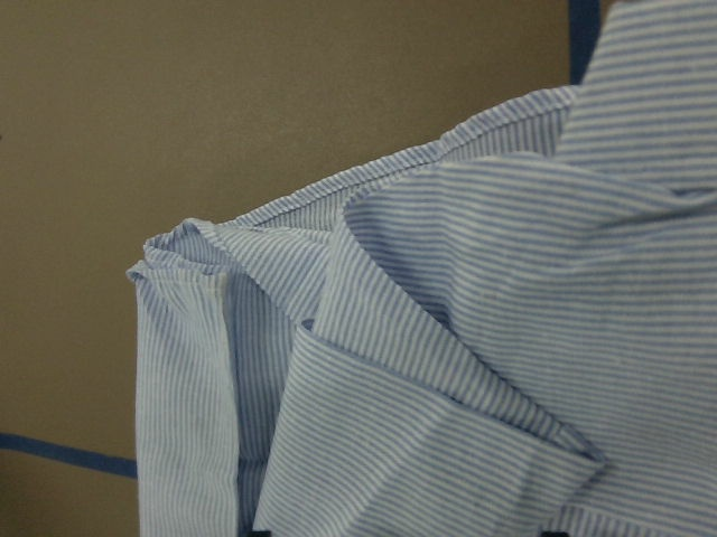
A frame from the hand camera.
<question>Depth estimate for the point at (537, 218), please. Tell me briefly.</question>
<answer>0.125 m from the camera.</answer>
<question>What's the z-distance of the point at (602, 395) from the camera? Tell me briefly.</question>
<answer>Close to 0.139 m.</answer>
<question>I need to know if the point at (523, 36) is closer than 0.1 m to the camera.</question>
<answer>no</answer>
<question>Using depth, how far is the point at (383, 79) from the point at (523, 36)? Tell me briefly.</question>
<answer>Estimated: 0.054 m.</answer>
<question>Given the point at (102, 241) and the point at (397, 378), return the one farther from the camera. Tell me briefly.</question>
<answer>Farther: the point at (102, 241)</answer>
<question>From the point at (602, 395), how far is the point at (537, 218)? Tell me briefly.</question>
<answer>About 0.053 m.</answer>
